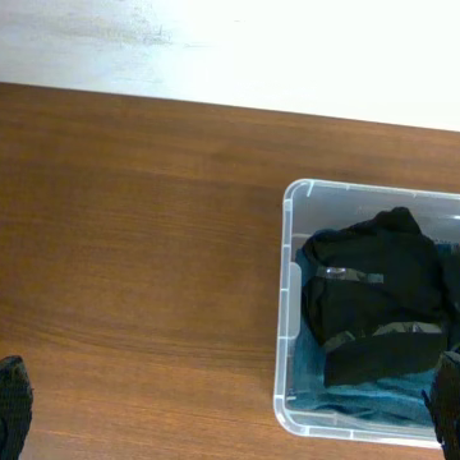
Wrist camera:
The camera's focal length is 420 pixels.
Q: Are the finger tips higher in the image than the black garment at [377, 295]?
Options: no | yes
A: no
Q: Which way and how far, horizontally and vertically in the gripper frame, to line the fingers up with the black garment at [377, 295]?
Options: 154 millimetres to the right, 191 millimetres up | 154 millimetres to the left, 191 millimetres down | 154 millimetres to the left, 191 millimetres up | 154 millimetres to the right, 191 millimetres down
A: 154 millimetres to the right, 191 millimetres down
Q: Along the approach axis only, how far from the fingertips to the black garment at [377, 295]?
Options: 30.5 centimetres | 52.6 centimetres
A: 30.5 centimetres
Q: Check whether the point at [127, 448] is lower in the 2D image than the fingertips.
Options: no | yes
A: yes
